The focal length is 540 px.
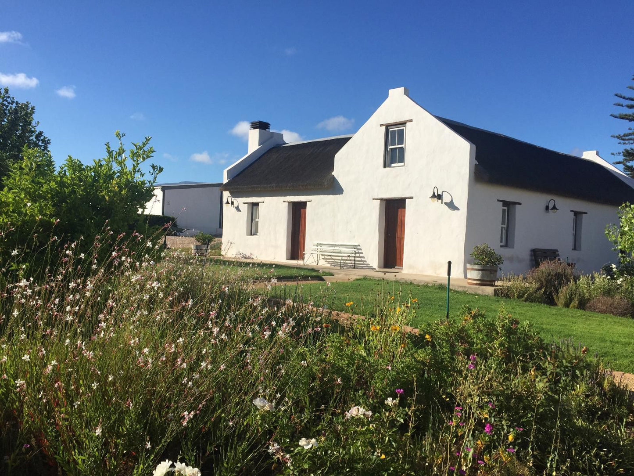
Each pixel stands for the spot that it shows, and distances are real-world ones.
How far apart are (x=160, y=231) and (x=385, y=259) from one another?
1027 cm

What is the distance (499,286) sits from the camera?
12.0m

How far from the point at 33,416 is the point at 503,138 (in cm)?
1749

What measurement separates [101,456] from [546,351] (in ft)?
11.3

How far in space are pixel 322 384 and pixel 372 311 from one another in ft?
8.58

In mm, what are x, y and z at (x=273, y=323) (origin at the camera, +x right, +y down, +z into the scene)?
(-300, 593, 3760)

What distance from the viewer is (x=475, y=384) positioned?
3344 mm

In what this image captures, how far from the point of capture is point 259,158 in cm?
2267

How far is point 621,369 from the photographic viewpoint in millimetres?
5355

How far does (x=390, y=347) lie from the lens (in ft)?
13.6

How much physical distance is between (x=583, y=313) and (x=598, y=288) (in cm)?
184

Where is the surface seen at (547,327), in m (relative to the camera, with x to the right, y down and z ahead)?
(3.16, 1.22, 7.45)

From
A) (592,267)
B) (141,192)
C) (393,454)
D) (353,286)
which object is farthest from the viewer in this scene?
(592,267)

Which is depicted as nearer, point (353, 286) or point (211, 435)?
point (211, 435)

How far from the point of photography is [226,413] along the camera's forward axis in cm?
296

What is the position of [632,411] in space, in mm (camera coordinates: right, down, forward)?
(2375, 1301, 4086)

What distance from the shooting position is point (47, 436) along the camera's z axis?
2627 millimetres

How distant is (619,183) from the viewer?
21.2 m

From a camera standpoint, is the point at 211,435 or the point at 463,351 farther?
the point at 463,351

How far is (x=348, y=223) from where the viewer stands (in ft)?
55.8

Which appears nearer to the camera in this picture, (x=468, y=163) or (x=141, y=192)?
(x=141, y=192)

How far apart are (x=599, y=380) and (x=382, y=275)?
9.49 meters

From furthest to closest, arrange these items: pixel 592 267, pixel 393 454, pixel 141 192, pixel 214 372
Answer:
pixel 592 267 > pixel 141 192 > pixel 214 372 > pixel 393 454
